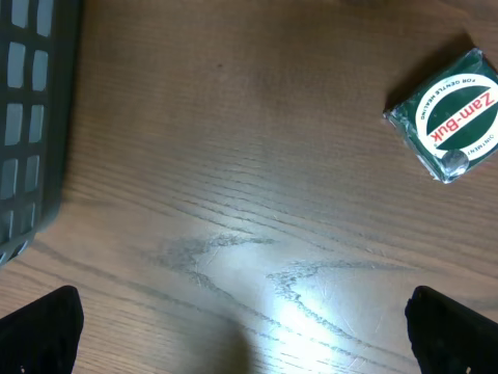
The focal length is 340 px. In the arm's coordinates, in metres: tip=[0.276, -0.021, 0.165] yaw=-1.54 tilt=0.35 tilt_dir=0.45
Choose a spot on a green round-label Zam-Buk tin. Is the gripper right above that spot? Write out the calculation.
Green round-label Zam-Buk tin: at (463, 115)
Spot straight below the gripper: (272, 198)
Offset right in the image ≈ 0.124 m
Offset up in the image ≈ 0.064 m
Image right, in the arm's axes = (cos(yaw), sin(yaw)) = (cos(-1.54), sin(-1.54)) = (0.031, -1.000)
Image up, in the arm's axes = (-sin(yaw), cos(yaw)) = (1.000, 0.031)
Move = offset right × image right + offset up × image up = 0.124 × (0.031, -1.000) + 0.064 × (1.000, 0.031) = (0.068, -0.122) m
Target = tip + move = (0.276, -0.021) + (0.068, -0.122) = (0.344, -0.143) m
Length of the move = √(0.068² + (-0.122)²) = 0.140 m
Lined up (within 0.02 m)? 0.140 ≥ 0.02, so no
